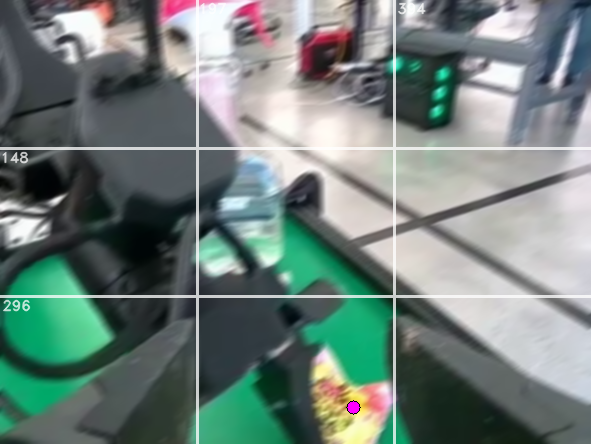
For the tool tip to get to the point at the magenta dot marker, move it 6.5 centimeters right, 15.5 centimeters down and 18.2 centimeters forward.
